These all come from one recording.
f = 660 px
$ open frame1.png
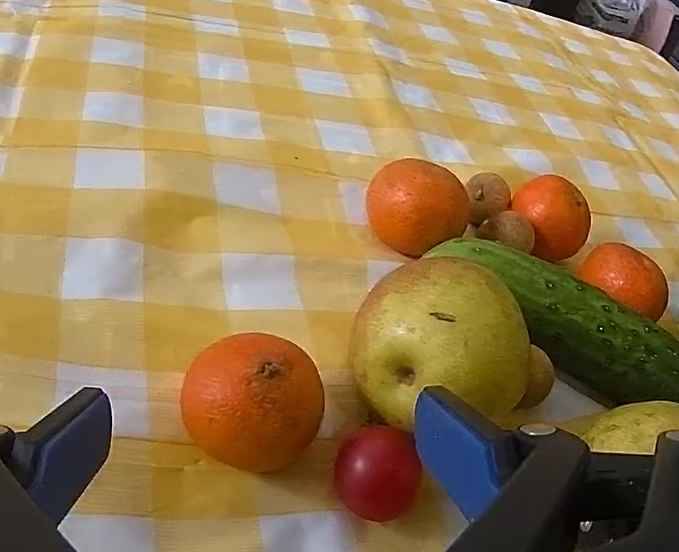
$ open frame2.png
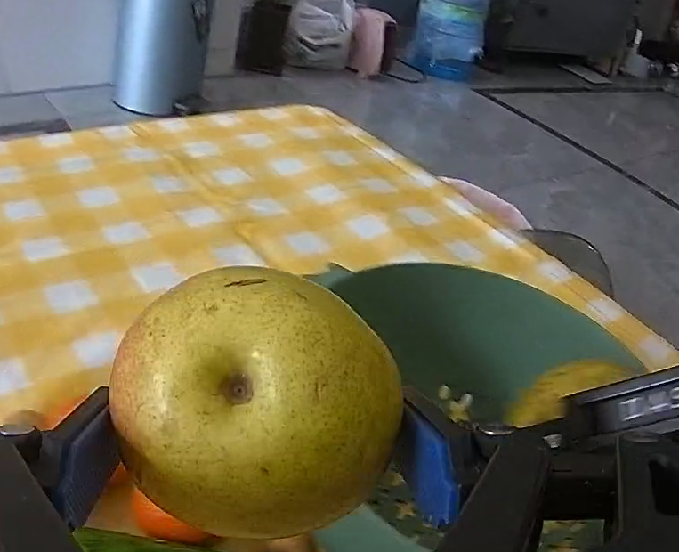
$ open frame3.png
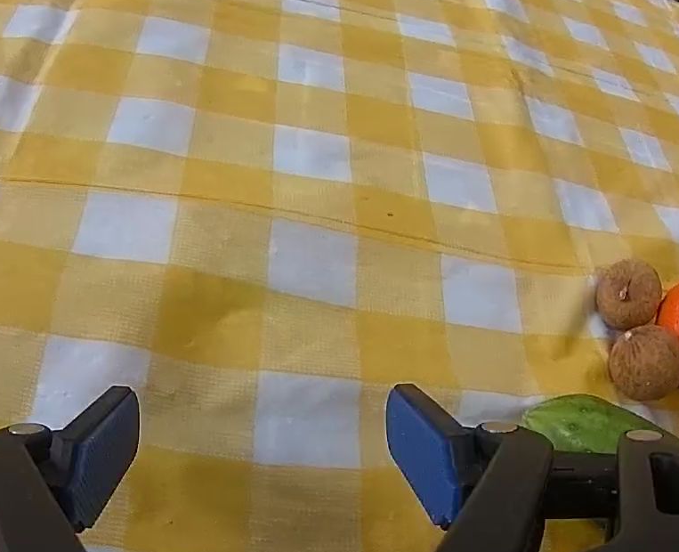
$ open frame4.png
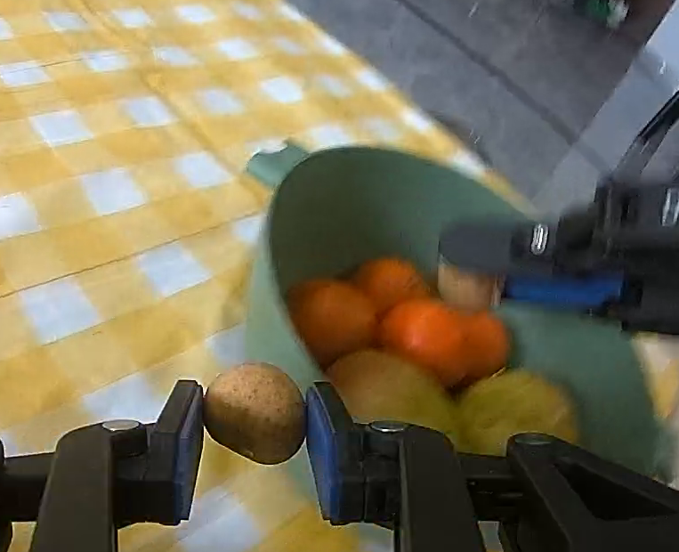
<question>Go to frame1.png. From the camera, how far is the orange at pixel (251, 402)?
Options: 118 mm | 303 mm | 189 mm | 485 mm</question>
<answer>189 mm</answer>
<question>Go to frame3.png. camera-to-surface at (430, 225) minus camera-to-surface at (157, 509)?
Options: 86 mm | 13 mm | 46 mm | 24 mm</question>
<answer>86 mm</answer>
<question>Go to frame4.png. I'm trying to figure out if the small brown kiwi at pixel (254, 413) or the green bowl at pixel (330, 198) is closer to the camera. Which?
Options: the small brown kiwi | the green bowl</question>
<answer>the small brown kiwi</answer>
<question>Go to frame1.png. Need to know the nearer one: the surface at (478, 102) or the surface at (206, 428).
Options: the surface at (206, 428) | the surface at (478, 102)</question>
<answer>the surface at (206, 428)</answer>
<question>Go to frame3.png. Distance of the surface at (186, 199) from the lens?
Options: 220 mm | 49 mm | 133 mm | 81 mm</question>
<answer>220 mm</answer>
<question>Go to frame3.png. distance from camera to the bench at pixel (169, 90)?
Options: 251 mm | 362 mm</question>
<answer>251 mm</answer>
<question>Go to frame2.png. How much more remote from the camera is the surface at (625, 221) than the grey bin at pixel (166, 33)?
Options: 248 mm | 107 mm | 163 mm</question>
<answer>248 mm</answer>
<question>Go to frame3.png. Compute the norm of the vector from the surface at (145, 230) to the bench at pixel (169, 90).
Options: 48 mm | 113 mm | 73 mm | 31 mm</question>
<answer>73 mm</answer>
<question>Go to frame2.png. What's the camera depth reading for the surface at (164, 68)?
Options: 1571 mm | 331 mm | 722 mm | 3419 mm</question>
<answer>1571 mm</answer>
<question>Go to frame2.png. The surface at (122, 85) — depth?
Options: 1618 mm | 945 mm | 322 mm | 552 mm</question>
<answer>1618 mm</answer>
